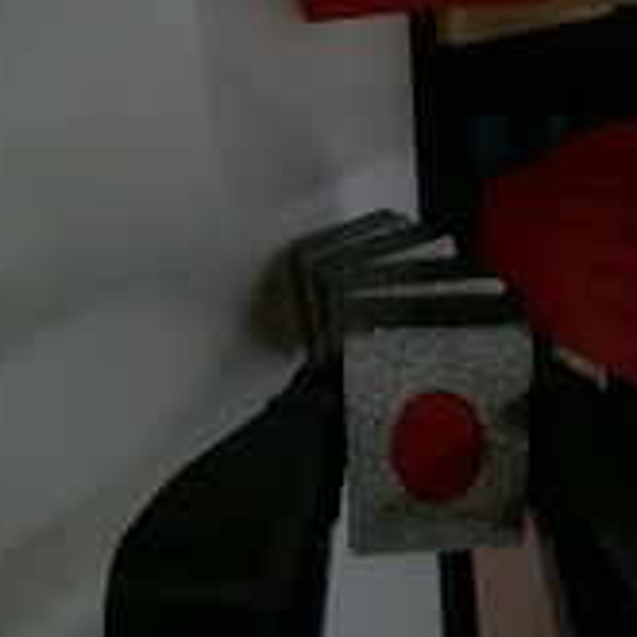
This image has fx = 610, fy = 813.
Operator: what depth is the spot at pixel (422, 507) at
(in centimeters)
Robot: About 11.0cm.
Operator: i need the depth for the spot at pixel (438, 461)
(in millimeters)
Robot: 108mm.
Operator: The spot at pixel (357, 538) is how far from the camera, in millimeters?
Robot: Roughly 114mm.
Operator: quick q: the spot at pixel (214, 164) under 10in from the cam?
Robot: Yes
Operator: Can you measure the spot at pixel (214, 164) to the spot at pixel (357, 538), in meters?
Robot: It's about 0.107m.
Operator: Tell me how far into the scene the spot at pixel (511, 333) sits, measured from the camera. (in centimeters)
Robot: Estimated at 10.3cm.
